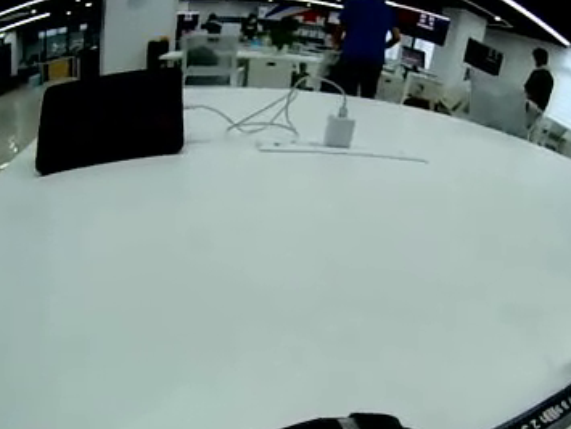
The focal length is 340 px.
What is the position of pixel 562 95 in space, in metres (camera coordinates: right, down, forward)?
(4.425, -2.309, 4.103)

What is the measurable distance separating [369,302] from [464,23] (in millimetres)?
6617

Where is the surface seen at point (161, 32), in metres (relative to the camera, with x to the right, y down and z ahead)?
(-1.857, -2.738, 4.316)

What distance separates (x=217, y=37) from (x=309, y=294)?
300.9cm

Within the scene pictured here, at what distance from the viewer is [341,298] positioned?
0.801ft

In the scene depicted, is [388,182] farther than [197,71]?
No

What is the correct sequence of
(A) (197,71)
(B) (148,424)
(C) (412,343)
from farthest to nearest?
(A) (197,71) → (C) (412,343) → (B) (148,424)

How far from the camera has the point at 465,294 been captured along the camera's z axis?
261 mm

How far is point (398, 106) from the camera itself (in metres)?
1.084

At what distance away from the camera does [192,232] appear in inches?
11.87

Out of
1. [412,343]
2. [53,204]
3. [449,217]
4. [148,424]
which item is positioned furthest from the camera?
[449,217]

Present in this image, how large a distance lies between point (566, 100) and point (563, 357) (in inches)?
241.35

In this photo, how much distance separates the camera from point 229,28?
11.755 feet

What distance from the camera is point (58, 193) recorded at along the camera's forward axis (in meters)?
0.351

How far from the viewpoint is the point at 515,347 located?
20.9cm

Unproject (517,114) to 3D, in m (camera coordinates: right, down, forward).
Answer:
(1.248, -0.630, 1.545)

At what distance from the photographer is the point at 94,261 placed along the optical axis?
0.832 ft

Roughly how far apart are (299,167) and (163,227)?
8.46 inches

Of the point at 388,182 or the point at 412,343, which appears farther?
the point at 388,182

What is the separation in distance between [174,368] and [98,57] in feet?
18.839

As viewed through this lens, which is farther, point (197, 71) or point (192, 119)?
point (197, 71)

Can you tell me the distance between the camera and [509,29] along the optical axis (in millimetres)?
4928

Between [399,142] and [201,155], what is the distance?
1.308ft
